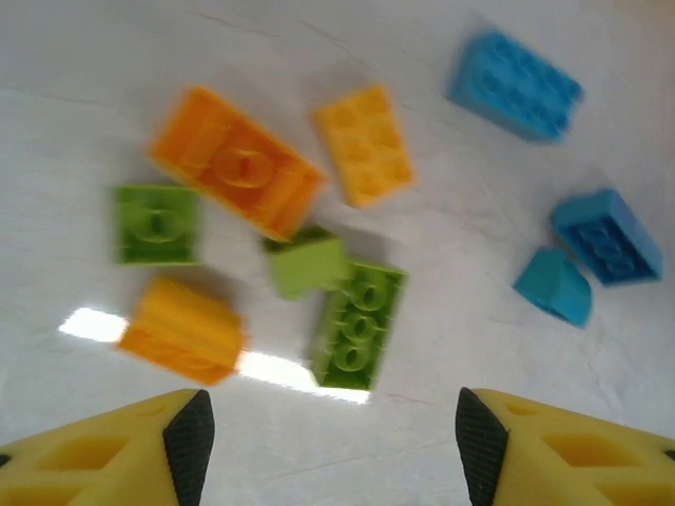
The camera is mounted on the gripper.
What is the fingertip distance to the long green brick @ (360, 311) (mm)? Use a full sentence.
The distance separating the long green brick @ (360, 311) from the fingertips is 109 mm.
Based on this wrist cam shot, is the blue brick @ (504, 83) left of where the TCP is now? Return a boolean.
False
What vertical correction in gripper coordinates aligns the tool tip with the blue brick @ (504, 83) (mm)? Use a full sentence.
For the arm to point straight at the blue brick @ (504, 83), its up/down shift in the end effector's frame is 60 mm up.
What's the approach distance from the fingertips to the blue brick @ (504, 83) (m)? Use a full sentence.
Counting only the direction the gripper points, the blue brick @ (504, 83) is ahead of the jaw tips by 0.142 m.
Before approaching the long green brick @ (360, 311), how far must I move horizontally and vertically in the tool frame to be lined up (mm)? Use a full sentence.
Aligning the claw with the long green brick @ (360, 311) in the gripper's frame takes 13 mm right and 40 mm down.
